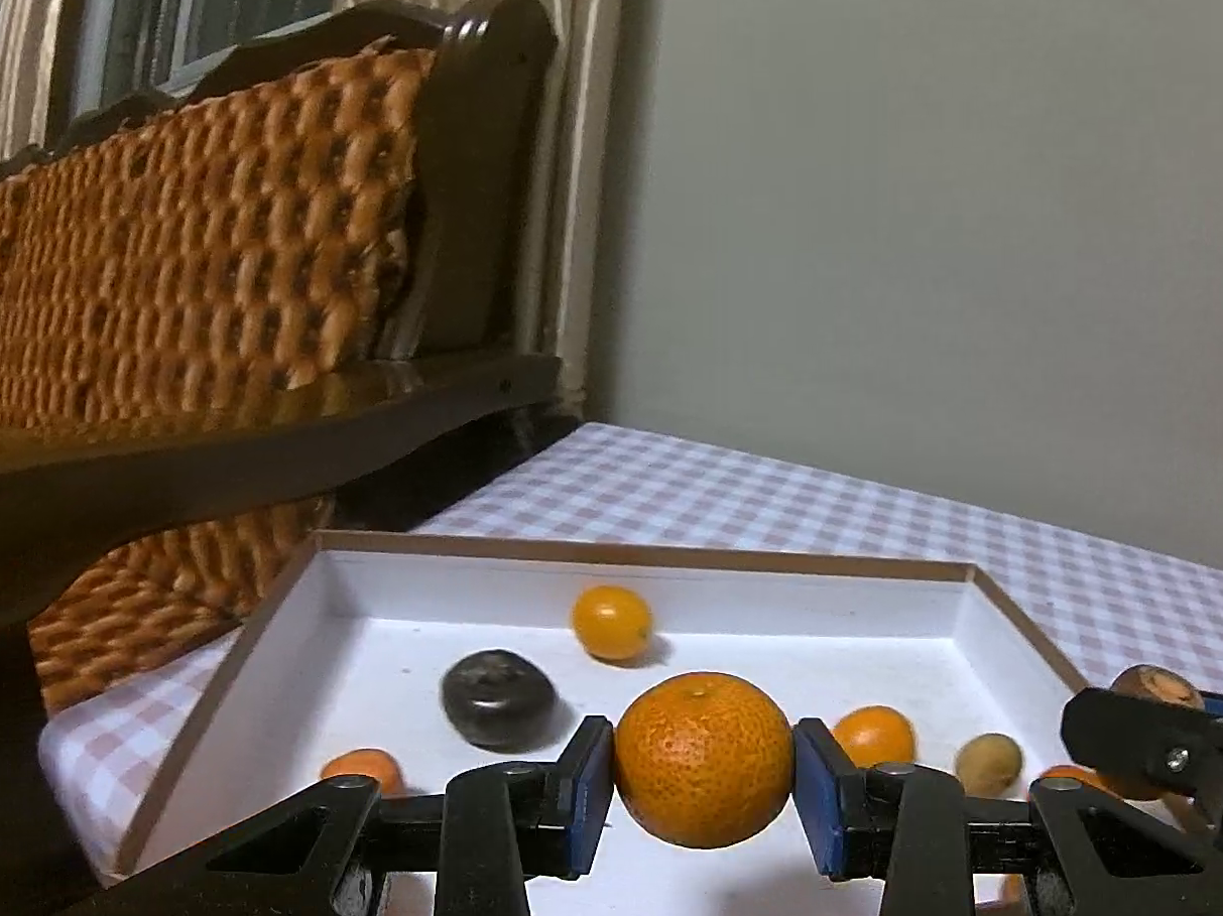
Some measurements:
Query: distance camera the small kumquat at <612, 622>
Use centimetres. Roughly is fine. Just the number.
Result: 32
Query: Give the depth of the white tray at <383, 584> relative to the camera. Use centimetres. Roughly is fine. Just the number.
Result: 33
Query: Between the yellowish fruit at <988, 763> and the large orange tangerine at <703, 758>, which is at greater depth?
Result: yellowish fruit
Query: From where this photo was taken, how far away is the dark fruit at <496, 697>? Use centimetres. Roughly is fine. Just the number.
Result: 26
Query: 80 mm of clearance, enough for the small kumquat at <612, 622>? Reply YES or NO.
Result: YES
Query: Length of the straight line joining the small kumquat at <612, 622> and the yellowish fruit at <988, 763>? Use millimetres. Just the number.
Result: 165
